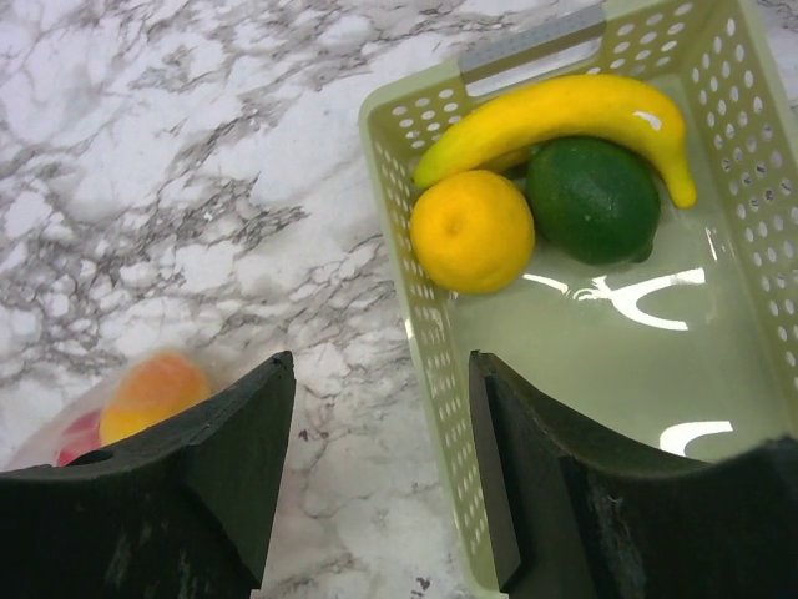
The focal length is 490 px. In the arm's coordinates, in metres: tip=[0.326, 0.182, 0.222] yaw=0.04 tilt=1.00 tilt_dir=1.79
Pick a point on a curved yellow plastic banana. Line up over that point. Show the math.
Curved yellow plastic banana: pixel (616, 109)
Spot straight below the gripper: (475, 361)
Gap right in the picture ≈ 0.090 m
Gap up in the picture ≈ 0.134 m
Picture right, in the arm's axes = (cos(yaw), sin(yaw)) = (cos(0.04), sin(0.04)) = (0.999, 0.040)
Picture up, in the arm's axes = (-sin(yaw), cos(yaw)) = (-0.040, 0.999)
Move = gap right × picture right + gap up × picture up = 0.090 × (0.999, 0.040) + 0.134 × (-0.040, 0.999) = (0.085, 0.137) m
Target = tip + move = (0.326, 0.182) + (0.085, 0.137) = (0.411, 0.319) m
Length of the move = √(0.085² + 0.137²) = 0.161 m
Lined up already (within 0.02 m)? 0.161 ≥ 0.02, so no
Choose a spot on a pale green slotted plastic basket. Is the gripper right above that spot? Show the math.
Pale green slotted plastic basket: pixel (686, 365)
Spot straight below the gripper: (475, 361)
Gap right in the picture ≈ 0.134 m
Gap up in the picture ≈ -0.004 m
Picture right, in the arm's axes = (cos(yaw), sin(yaw)) = (cos(0.04), sin(0.04)) = (0.999, 0.040)
Picture up, in the arm's axes = (-sin(yaw), cos(yaw)) = (-0.040, 0.999)
Move = gap right × picture right + gap up × picture up = 0.134 × (0.999, 0.040) + (-0.004) × (-0.040, 0.999) = (0.134, 0.001) m
Target = tip + move = (0.326, 0.182) + (0.134, 0.001) = (0.460, 0.183) m
Length of the move = √(0.134² + 0.001²) = 0.134 m
Lined up (within 0.02 m)? 0.134 ≥ 0.02, so no
